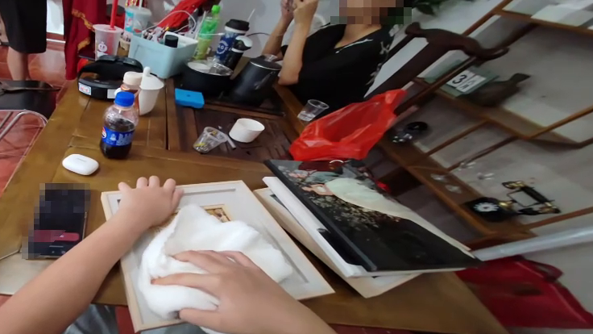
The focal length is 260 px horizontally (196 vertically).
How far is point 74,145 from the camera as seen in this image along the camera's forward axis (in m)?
0.414

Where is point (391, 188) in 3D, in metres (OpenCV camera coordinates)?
(0.442, 0.169, 1.903)

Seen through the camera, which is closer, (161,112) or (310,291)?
(310,291)

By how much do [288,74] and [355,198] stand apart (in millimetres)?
858

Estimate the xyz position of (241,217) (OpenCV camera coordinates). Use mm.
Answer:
(-67, 101, 437)

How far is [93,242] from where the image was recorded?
0.220 metres

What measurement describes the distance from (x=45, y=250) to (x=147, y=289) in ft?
0.502

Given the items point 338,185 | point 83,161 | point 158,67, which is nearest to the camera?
point 83,161

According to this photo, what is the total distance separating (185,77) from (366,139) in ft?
1.932

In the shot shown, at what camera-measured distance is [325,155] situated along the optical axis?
878mm

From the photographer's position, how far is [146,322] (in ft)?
0.722

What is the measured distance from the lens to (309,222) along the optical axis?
1.636 feet

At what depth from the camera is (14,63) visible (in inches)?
44.20

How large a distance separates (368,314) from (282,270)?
178 millimetres

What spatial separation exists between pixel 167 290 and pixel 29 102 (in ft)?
4.838

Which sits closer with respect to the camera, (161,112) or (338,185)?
(338,185)

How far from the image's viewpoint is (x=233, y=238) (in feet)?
1.197

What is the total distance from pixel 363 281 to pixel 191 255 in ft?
0.934

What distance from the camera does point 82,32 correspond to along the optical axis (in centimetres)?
130.3

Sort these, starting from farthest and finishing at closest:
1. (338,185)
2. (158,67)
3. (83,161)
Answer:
(158,67) → (338,185) → (83,161)

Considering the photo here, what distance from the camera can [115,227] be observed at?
250mm

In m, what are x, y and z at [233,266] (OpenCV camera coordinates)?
(-0.049, 0.136, 0.276)
